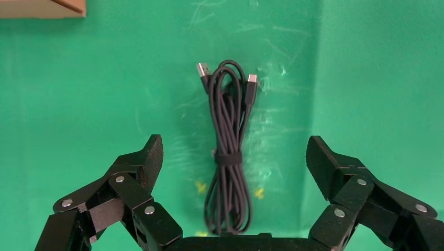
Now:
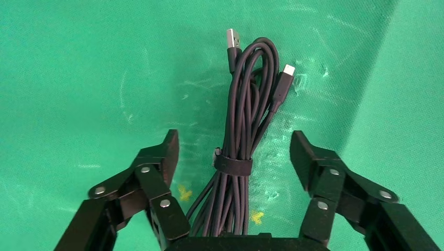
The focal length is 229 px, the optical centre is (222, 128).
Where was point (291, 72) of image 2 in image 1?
[255, 80]
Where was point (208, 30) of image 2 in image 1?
[187, 63]
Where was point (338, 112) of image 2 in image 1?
[300, 98]
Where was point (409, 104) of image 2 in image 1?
[355, 79]
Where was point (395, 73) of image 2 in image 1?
[338, 58]
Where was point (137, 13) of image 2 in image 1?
[134, 64]
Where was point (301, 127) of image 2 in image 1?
[274, 117]
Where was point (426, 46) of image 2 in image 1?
[356, 31]
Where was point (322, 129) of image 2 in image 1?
[292, 114]
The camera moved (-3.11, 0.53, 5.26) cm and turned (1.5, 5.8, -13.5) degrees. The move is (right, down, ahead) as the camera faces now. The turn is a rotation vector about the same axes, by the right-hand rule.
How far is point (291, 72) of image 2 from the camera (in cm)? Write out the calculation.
Same point in image 1: (255, 80)
Lens distortion: small
With the camera's turn undone = (255, 80) rotated by (-1.5, -5.8, 13.5) degrees = (241, 93)
Shift in x = 241 - 291 = -50 px
Pixels from centre = 241 - 222 = 19 px
Depth = (focal length * move right - pixels from centre * move ahead) / shift = (229 * (-3.11) - 19 * 5.26) / (-50) = (-712.19 - 99.94) / (-50) = -812.13 / (-50) = 16.2 cm
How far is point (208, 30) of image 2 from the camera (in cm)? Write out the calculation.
Same point in image 1: (187, 63)
Lens distortion: small
With the camera's turn undone = (187, 63) rotated by (-1.5, -5.8, 13.5) degrees = (179, 59)
Shift in x = 179 - 208 = -29 px
Pixels from centre = 179 - 222 = -43 px
Depth = (focal length * move right - pixels from centre * move ahead) / shift = (229 * (-3.11) - (-43) * 5.26) / (-29) = (-712.19 - (-226.18)) / (-29) = -486.01 / (-29) = 16.8 cm
